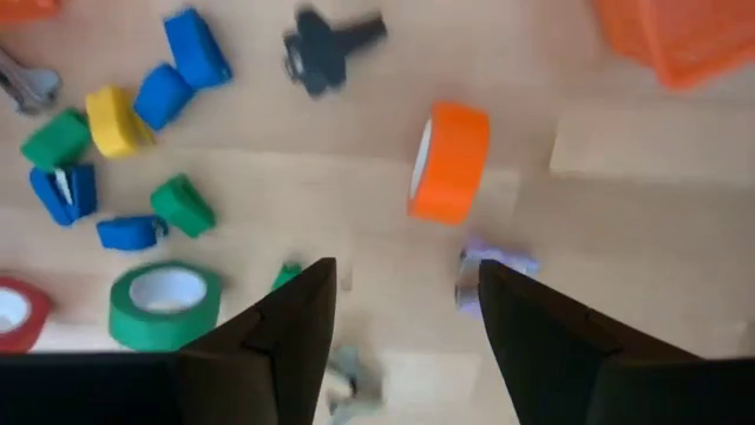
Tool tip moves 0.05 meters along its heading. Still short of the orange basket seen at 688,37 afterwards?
Yes.
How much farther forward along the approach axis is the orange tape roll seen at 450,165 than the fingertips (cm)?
6.9 centimeters forward.
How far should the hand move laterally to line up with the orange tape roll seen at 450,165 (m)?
Something like 0.022 meters right.
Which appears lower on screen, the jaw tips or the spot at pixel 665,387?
The spot at pixel 665,387 is lower in the camera image.
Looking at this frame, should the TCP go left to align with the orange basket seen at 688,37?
No.
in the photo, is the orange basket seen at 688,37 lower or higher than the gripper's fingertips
The orange basket seen at 688,37 is higher in the photo.
